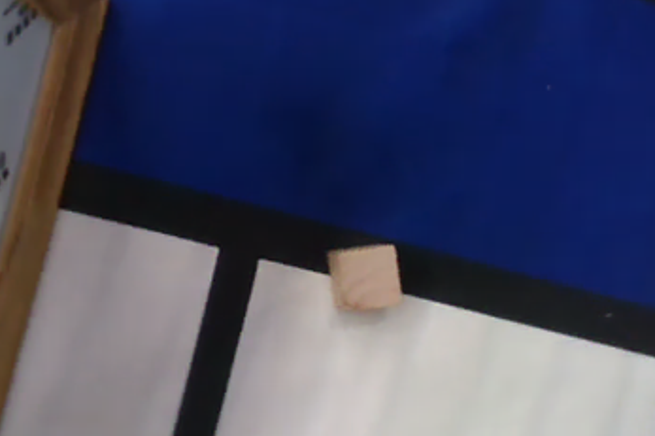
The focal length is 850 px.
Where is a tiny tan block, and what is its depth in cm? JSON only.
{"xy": [365, 270], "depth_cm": 41.7}
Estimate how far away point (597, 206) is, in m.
0.458
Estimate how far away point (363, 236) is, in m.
0.440
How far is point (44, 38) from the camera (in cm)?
38.3
